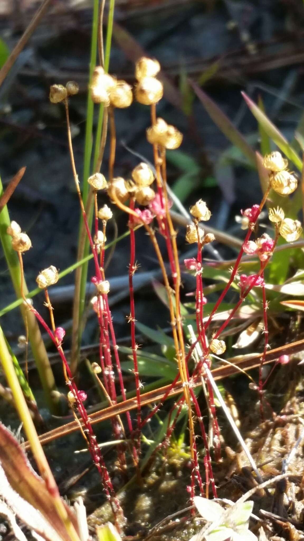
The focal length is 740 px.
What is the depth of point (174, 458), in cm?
12.1
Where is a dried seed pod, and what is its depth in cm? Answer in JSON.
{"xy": [101, 86], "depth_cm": 8.0}
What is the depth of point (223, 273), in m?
0.132
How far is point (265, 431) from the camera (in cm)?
12.2
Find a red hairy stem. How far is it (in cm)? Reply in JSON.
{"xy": [133, 326], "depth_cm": 10.2}
